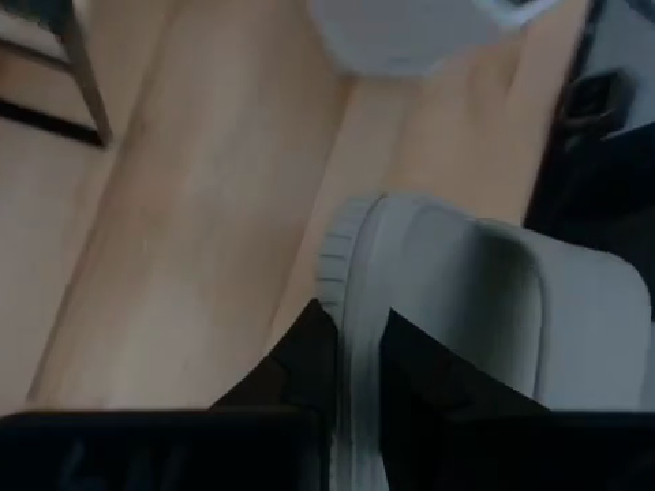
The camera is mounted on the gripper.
### So how far away from us is the surface at (148, 210) in this picture, in cm?
28.3

### As seen in the photo, which lies farther from the camera: the surface at (326, 295) or the surface at (128, 184)?
surface at (128, 184)

### The surface at (438, 194) or the surface at (176, 83), which one's closer?
surface at (176, 83)

### From this vantage point, how far off is the surface at (435, 396), in cm?
6.2

